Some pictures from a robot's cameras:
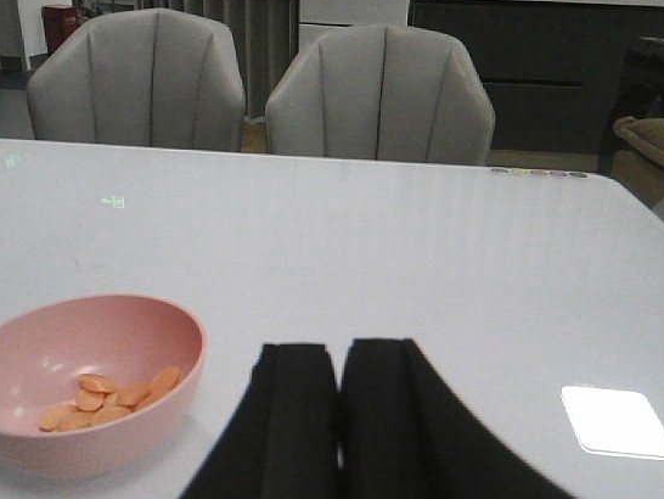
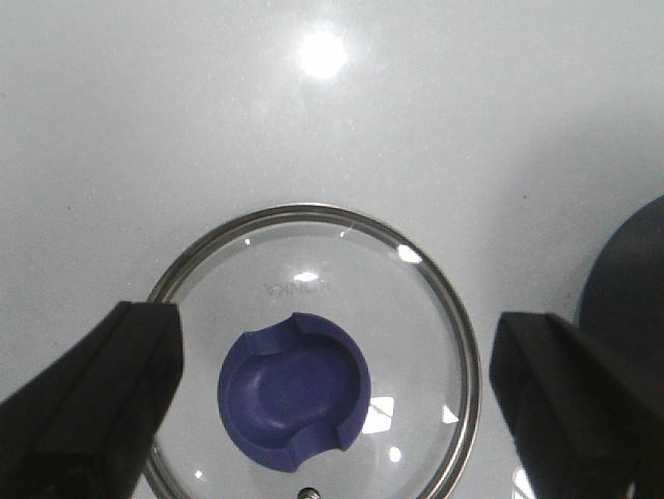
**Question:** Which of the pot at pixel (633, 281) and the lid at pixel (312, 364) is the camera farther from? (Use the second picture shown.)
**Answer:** the pot

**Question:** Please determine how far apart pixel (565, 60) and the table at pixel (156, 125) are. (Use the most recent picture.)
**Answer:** 224 mm

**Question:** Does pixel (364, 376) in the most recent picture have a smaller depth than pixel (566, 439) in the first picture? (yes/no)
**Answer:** yes

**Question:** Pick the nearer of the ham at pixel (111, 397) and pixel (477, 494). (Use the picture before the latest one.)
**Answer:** pixel (477, 494)

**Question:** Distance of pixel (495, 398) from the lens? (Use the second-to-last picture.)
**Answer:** 410 mm

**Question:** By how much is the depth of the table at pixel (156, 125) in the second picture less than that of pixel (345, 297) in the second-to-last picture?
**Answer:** 246 mm

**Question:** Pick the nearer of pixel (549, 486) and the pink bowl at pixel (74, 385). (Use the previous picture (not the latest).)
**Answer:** pixel (549, 486)

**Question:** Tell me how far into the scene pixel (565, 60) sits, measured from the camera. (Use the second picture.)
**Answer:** 277 mm

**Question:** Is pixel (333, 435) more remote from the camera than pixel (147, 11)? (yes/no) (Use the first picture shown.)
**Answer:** no

